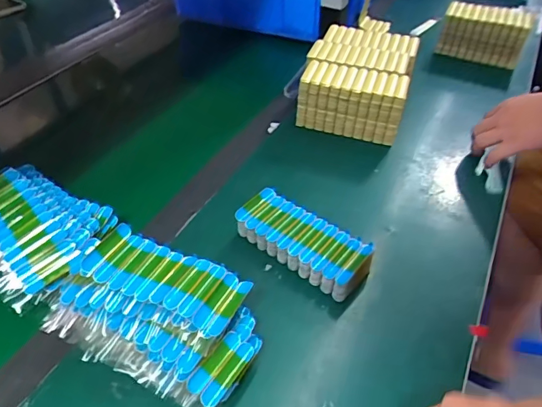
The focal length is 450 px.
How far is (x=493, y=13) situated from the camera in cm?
86.7

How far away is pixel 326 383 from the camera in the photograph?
0.42 m

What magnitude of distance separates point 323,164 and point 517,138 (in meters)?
0.26

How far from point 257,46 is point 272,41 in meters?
0.04

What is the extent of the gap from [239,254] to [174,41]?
73.1 centimetres

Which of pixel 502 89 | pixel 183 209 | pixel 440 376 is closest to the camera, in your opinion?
pixel 440 376

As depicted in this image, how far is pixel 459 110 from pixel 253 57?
46.8 cm

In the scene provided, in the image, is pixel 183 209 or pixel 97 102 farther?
pixel 97 102

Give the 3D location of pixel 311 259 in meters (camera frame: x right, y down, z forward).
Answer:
(0.044, 0.061, 0.481)

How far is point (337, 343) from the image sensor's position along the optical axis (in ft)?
1.50

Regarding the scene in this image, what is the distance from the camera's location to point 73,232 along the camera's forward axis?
1.539 ft

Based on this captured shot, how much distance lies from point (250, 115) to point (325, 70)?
34.9 cm

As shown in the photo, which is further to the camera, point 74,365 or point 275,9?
point 275,9

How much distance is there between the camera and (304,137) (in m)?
0.72

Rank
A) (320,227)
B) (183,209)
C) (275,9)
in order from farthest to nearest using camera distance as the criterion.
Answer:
(275,9) → (183,209) → (320,227)

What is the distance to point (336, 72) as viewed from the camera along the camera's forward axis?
0.71 metres

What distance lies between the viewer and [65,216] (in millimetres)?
483

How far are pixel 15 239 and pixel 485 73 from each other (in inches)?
33.68

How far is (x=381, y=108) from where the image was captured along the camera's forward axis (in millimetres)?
662

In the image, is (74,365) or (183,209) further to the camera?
(183,209)

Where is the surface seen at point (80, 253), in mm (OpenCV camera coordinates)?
(-197, 51, 461)

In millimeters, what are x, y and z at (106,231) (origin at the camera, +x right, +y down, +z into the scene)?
(-186, 31, 504)

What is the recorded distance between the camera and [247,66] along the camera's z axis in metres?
1.07
